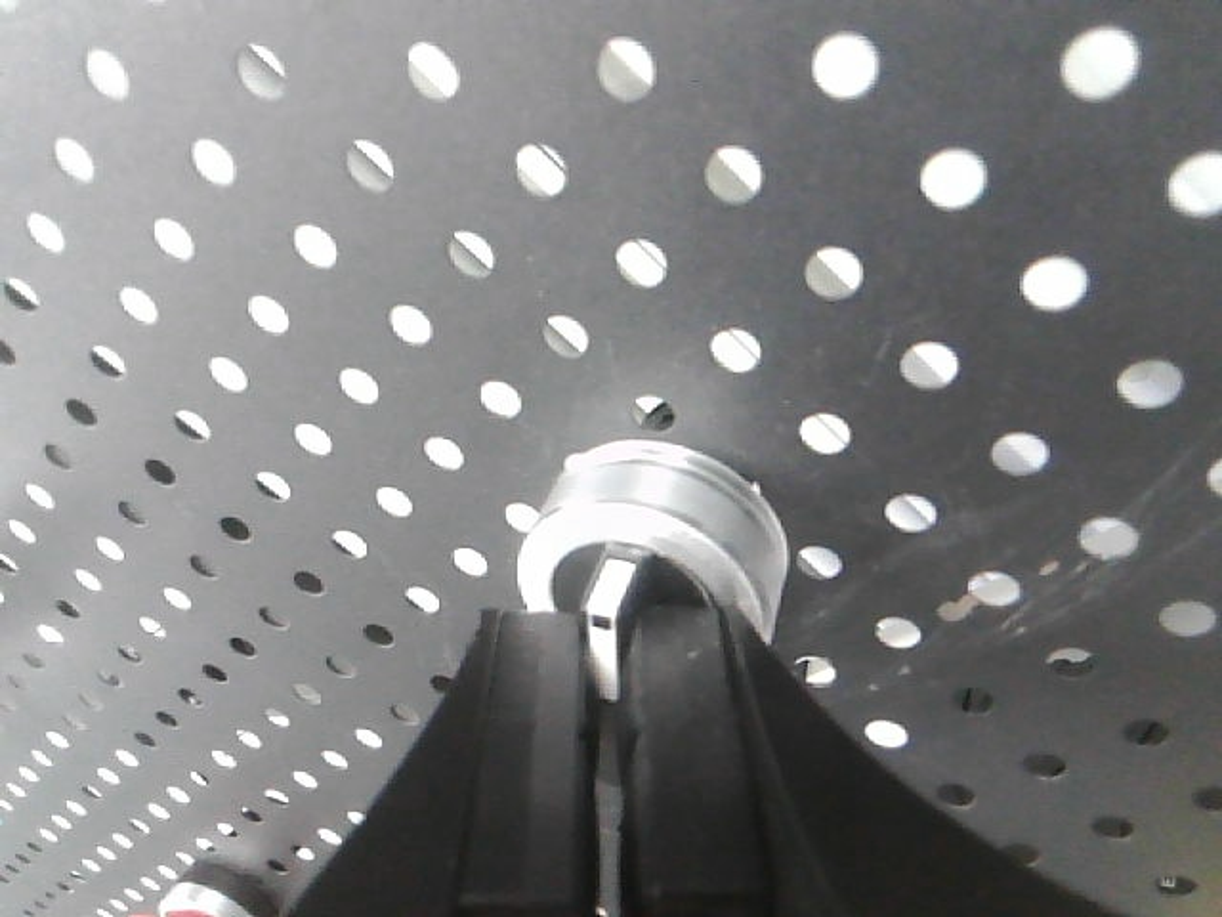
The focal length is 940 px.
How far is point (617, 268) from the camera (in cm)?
13.4
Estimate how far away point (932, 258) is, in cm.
12.0
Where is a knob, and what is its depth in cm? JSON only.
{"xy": [650, 514], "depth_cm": 12.7}
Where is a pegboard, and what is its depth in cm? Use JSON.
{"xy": [915, 285], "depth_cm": 12.2}
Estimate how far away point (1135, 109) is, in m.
0.11
